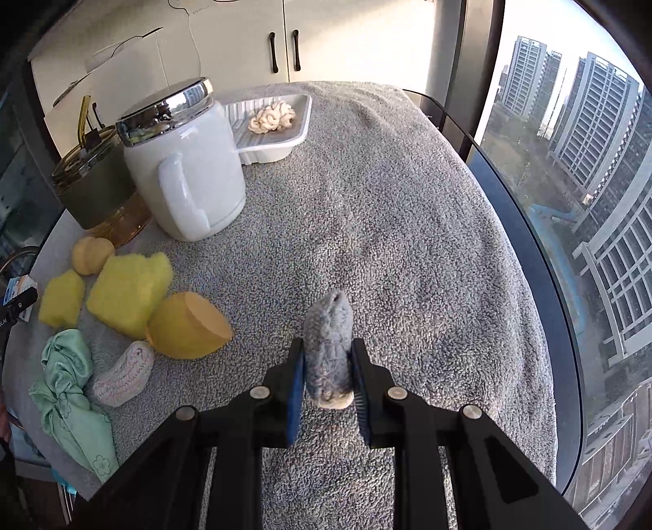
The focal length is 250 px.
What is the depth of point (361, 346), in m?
0.107
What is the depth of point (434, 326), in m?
0.146
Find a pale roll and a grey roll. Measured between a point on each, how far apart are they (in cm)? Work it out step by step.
Pale roll: pixel (123, 374), depth ≈ 10.7 cm
Grey roll: pixel (329, 351), depth ≈ 10.2 cm
Difference in the image plane ≈ 12.7 cm
Depth difference = 10.7 − 10.2 = 0.5 cm
Total distance = √(difference in the image plane² + depth difference²) = √(12.7² + 0.5²) = 12.7 cm
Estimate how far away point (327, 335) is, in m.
0.104
